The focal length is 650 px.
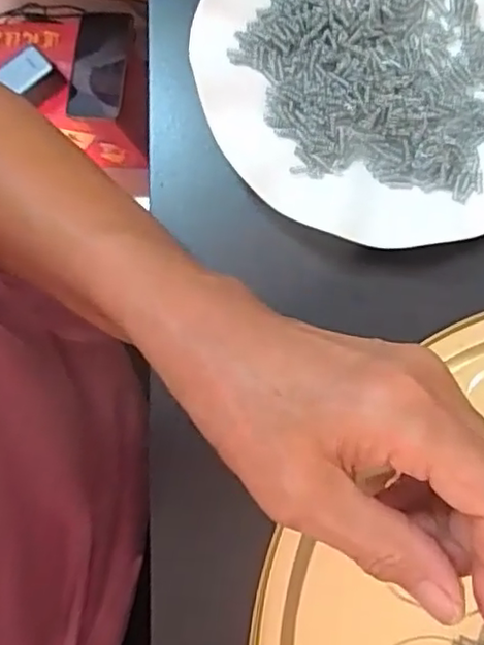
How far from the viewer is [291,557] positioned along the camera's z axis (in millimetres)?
289

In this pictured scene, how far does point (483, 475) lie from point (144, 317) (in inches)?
5.12

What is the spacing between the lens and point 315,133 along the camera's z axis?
0.971 feet

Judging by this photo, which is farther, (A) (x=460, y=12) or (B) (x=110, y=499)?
(B) (x=110, y=499)

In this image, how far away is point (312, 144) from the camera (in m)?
0.294

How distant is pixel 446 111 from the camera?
0.949ft

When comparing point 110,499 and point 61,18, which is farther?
point 61,18

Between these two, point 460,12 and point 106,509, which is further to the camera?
point 106,509

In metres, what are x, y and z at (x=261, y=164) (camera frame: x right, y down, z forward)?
(0.010, -0.072, 0.291)

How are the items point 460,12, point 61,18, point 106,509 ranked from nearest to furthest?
point 460,12 < point 106,509 < point 61,18

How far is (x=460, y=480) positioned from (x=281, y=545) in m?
0.117

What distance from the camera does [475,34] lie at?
296 mm

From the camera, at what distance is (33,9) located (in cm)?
101.9

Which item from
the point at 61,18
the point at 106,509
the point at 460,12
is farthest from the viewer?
the point at 61,18

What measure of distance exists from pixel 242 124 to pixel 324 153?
1.59 inches

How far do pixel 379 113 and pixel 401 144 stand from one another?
0.018 meters

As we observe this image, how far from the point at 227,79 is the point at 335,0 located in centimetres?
6.3

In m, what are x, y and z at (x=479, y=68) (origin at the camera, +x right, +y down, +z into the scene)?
(0.115, -0.123, 0.290)

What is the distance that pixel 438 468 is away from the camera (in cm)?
19.2

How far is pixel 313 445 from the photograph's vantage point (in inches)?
8.06

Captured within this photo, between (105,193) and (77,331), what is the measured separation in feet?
0.493

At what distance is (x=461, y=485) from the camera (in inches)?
7.55

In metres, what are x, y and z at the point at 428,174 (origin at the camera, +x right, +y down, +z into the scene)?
(0.086, -0.068, 0.284)
